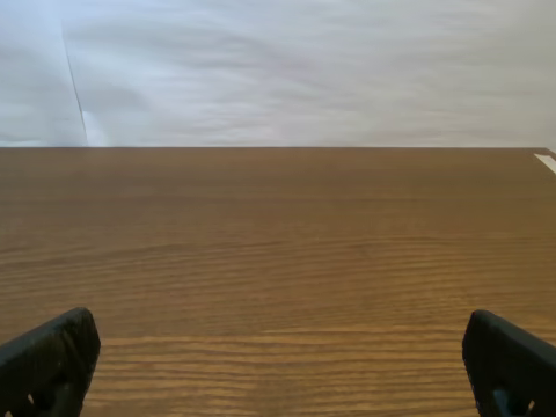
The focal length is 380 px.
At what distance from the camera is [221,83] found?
0.583 metres

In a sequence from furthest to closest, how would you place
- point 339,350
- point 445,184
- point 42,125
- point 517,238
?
point 42,125
point 445,184
point 517,238
point 339,350

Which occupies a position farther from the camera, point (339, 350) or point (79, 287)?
point (79, 287)

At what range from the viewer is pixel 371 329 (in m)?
0.322

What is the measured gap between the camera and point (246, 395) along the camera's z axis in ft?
0.875

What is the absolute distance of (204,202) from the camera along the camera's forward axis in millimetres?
486

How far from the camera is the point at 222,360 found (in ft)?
0.951

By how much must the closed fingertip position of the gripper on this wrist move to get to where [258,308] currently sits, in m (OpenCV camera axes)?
(-0.018, 0.058, 0.239)

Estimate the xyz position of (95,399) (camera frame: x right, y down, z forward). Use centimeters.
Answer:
(-12.6, 13.2, 26.0)

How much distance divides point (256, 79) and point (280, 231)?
0.270m

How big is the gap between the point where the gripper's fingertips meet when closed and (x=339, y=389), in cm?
20.5

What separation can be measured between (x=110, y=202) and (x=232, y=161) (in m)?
0.193

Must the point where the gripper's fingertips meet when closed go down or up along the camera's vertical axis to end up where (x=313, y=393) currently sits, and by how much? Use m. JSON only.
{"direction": "down", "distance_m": 0.101}

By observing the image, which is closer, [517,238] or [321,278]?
[321,278]

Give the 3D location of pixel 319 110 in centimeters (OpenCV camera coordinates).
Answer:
(6.7, -16.0, 62.2)

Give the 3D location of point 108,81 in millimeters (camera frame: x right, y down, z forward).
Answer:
(-253, -189, 566)

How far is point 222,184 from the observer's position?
52.7 cm

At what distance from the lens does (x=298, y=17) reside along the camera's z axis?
0.543 metres

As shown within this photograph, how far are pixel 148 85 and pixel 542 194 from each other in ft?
1.976

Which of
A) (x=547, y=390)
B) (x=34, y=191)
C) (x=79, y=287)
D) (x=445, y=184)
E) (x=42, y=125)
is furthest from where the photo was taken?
(x=42, y=125)

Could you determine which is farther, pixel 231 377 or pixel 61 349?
pixel 231 377

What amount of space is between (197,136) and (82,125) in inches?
7.00

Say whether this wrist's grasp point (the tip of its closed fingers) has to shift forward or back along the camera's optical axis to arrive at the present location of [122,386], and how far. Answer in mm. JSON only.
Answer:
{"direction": "forward", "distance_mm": 170}

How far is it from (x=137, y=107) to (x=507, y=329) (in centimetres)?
60.4

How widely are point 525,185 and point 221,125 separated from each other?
478 mm

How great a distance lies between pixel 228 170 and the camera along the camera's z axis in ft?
1.857

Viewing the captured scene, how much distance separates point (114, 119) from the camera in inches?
23.53
